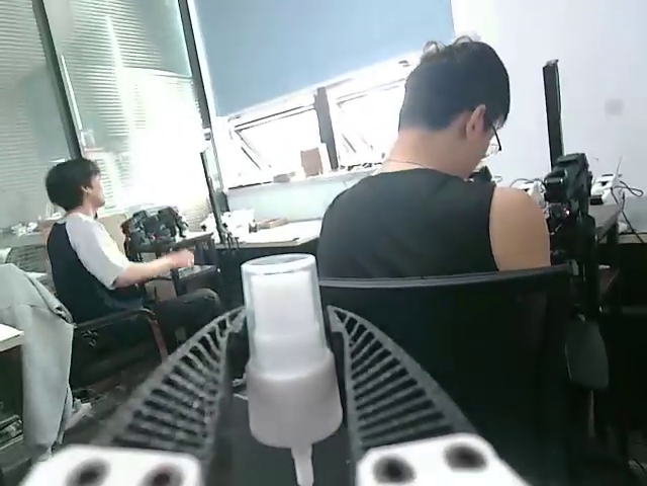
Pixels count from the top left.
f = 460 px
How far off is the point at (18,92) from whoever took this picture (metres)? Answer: 2.436 m, roughly.
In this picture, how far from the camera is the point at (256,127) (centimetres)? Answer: It's about 278.1 cm away.
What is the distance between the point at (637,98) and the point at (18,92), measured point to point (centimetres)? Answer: Approximately 282.1 cm.
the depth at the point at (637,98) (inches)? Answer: Maybe 60.6 in.
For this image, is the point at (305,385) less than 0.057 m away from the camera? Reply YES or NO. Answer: NO
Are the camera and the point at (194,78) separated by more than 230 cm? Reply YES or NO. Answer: YES
